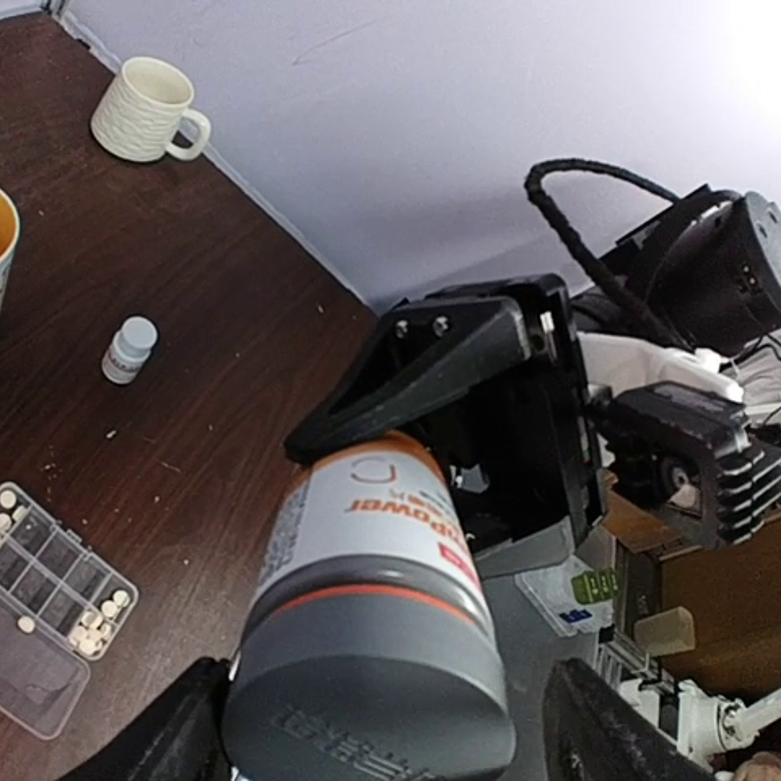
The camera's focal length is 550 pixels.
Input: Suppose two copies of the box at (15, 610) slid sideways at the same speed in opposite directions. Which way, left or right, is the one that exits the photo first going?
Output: Left
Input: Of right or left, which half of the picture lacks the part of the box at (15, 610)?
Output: Right
